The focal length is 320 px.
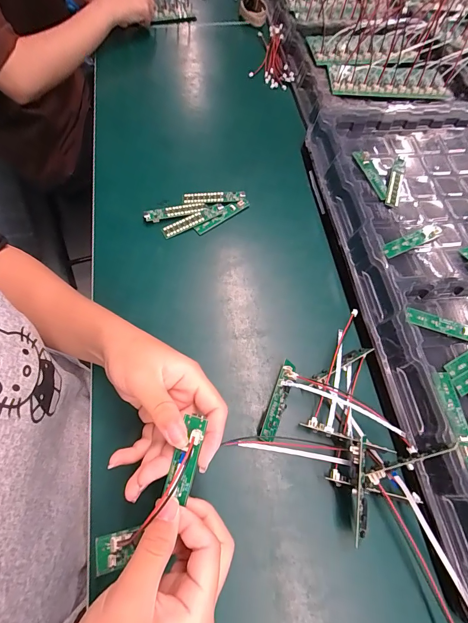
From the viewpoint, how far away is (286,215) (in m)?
0.441

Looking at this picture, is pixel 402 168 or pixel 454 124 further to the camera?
pixel 454 124

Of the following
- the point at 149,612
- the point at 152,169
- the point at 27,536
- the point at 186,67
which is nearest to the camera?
the point at 149,612

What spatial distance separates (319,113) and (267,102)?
14.4 cm

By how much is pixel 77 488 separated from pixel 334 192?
1.399 ft

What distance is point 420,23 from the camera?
1.836 ft

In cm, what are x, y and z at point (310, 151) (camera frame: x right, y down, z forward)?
(10.7, -22.6, 46.0)

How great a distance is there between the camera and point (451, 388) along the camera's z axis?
1.031 ft

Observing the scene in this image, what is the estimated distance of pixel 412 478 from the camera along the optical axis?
0.952 ft

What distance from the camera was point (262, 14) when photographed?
61.0cm

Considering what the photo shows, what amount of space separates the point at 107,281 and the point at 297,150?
338 millimetres

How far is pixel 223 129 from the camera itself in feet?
1.690

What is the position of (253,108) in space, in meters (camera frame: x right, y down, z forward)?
(0.029, -0.327, 0.521)

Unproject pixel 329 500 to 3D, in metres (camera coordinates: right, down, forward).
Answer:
(0.087, 0.174, 0.296)

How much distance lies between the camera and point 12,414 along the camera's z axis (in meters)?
0.201

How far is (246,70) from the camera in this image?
1.853 ft

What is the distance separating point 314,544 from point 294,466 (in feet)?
0.204

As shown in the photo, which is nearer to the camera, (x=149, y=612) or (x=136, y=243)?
(x=149, y=612)

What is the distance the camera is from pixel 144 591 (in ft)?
0.541

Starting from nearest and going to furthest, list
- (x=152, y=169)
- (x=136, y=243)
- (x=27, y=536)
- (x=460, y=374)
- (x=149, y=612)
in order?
1. (x=149, y=612)
2. (x=27, y=536)
3. (x=460, y=374)
4. (x=136, y=243)
5. (x=152, y=169)

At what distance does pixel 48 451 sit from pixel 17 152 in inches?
29.26

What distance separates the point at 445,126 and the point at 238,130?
301 millimetres

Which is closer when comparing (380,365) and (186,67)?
(380,365)
